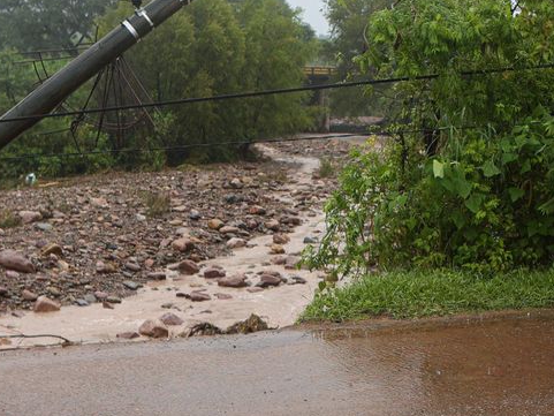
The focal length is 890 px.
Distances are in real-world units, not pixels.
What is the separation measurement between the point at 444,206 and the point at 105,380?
4.24 meters

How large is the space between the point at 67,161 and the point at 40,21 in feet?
130

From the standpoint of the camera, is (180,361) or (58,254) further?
(58,254)

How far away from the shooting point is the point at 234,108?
128 ft

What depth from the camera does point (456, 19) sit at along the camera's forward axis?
9023mm

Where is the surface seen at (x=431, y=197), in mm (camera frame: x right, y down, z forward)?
(1602, -109, 9152)

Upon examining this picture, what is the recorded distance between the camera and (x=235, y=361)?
22.3 feet

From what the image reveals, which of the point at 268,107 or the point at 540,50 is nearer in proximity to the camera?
the point at 540,50

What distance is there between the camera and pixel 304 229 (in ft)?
78.5

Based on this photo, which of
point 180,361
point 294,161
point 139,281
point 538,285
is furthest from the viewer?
point 294,161

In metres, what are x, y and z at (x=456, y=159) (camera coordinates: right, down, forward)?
(1.87, -0.50, 9.14)

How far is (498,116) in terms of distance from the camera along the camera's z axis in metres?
9.38

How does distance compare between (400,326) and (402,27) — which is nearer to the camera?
(400,326)

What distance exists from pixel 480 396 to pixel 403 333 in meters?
1.74

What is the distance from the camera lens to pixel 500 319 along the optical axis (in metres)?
7.65

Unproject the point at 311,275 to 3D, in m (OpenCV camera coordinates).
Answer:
(0.68, 1.31, 17.27)

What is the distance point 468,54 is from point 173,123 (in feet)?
95.3

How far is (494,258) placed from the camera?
896 centimetres

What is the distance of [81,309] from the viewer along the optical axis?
1508cm

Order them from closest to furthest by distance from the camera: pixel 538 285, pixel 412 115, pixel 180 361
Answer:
pixel 180 361 < pixel 538 285 < pixel 412 115

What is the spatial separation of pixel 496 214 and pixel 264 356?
3395mm

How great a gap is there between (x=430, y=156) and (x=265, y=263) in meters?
9.79

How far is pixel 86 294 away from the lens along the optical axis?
1591 cm
